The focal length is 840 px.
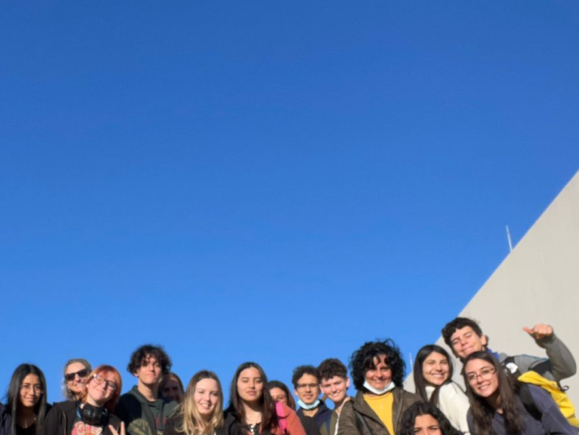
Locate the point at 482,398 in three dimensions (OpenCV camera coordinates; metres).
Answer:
(0.95, 0.91, 4.25)

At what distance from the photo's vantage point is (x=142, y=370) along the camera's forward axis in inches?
210

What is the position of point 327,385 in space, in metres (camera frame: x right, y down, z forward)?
(0.24, 1.08, 5.38)

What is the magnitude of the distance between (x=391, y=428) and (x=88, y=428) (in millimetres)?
1756

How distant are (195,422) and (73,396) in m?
1.03

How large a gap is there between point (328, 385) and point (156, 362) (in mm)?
1120

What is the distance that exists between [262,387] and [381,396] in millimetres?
780

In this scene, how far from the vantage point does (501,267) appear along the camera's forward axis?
1328 centimetres

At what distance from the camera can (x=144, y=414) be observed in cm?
502

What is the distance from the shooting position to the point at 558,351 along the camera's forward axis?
196 inches

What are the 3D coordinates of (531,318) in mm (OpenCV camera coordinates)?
(3306, 1426, 11981)

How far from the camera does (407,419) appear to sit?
416 centimetres

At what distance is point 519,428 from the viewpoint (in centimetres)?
411

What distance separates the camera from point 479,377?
423 cm

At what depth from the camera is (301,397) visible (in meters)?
5.82

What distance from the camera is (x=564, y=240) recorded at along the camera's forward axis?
11247 millimetres
